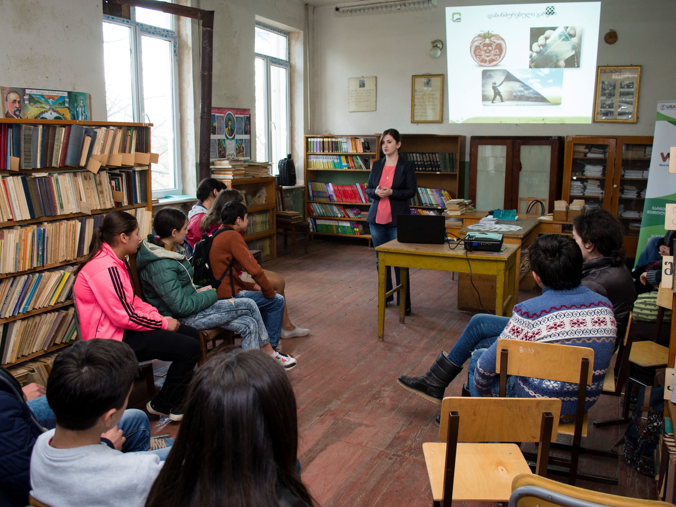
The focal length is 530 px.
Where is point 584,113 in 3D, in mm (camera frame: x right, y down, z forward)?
(3083, -1748, 6625)

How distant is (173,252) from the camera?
292 centimetres

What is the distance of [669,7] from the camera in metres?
6.17

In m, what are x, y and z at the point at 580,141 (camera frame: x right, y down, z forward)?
(2.94, -1.36, 6.44)

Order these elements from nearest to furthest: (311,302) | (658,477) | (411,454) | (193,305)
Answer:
(658,477), (411,454), (193,305), (311,302)

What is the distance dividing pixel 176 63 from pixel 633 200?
564cm

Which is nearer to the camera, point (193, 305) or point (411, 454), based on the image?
point (411, 454)

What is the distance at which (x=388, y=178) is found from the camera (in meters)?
4.70

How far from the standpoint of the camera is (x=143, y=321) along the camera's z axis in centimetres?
256

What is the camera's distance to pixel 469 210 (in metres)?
5.74

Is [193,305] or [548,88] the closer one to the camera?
[193,305]

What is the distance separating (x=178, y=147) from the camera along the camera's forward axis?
6.00m

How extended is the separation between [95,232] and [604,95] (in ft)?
20.4

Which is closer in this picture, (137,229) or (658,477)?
(658,477)

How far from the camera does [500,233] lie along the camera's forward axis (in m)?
4.04

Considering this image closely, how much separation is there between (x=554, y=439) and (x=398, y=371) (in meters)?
1.80

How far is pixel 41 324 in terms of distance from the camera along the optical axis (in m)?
3.02

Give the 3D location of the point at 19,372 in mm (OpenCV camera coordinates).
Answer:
(-1750, 652, 2910)

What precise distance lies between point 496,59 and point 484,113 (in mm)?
690

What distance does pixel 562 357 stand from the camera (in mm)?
1888

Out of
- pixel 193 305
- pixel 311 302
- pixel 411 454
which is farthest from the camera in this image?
pixel 311 302

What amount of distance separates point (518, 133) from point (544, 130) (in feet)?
1.06

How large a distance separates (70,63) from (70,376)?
12.6ft
